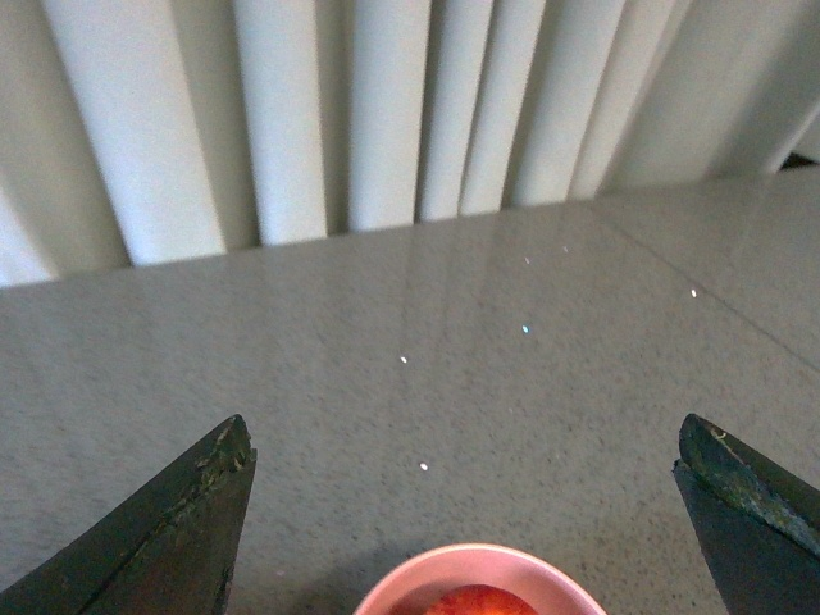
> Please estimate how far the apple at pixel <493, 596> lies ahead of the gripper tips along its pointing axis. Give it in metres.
Estimated 0.057 m.
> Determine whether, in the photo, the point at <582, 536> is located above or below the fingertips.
In the photo, the point at <582, 536> is below the fingertips.
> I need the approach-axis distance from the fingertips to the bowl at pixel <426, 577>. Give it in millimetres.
Close to 69 mm.
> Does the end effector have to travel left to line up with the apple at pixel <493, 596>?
no
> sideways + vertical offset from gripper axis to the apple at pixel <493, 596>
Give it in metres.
Go 0.029 m to the right and 0.155 m down.
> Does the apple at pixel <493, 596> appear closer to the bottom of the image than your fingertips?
Yes.
